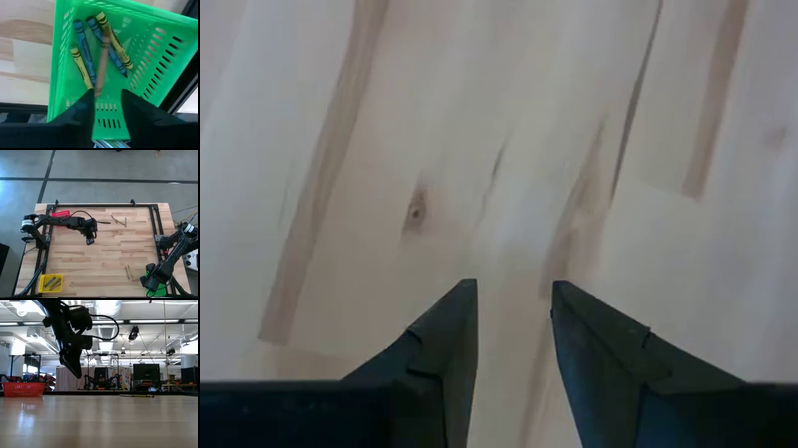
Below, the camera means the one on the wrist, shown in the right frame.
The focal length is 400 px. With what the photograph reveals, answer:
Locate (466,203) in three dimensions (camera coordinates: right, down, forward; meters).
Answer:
(-0.015, -0.009, 0.176)

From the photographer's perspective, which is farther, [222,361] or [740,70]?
[740,70]

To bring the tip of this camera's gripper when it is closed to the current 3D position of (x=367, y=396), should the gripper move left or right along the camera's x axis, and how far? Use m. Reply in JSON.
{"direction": "left", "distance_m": 0.016}

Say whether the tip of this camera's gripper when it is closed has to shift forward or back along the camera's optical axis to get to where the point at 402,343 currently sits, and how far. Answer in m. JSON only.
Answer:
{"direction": "back", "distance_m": 0.041}

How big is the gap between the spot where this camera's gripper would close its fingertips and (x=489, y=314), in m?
0.070

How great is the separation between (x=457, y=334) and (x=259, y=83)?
5.90 inches

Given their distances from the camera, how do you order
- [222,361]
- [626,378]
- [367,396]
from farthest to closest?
[222,361], [626,378], [367,396]

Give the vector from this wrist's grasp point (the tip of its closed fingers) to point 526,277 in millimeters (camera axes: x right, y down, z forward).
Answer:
(7, 3, 70)

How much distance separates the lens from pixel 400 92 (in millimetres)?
173

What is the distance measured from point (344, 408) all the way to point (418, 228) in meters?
0.140

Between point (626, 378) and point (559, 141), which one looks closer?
point (626, 378)

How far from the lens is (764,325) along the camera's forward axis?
0.201 metres

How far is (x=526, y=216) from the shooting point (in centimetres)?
18.1

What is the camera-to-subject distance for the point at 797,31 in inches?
8.32

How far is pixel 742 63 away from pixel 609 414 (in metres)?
0.201

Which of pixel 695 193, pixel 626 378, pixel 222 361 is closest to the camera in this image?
pixel 626 378

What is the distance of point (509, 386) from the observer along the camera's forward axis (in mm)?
176

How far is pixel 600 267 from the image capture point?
18.6cm

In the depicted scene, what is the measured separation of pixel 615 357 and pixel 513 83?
14.3 centimetres

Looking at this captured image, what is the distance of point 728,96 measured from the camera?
20.2 centimetres

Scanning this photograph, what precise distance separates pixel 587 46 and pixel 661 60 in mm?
37

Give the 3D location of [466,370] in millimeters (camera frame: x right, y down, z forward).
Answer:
(-6, 28, 78)

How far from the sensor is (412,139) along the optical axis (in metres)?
0.173

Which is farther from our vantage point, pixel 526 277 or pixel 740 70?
pixel 740 70

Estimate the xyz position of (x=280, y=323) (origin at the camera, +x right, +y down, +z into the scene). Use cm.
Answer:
(-9.0, 4.1, 16.0)

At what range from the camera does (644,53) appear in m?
0.195

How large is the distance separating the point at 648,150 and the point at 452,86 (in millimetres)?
96
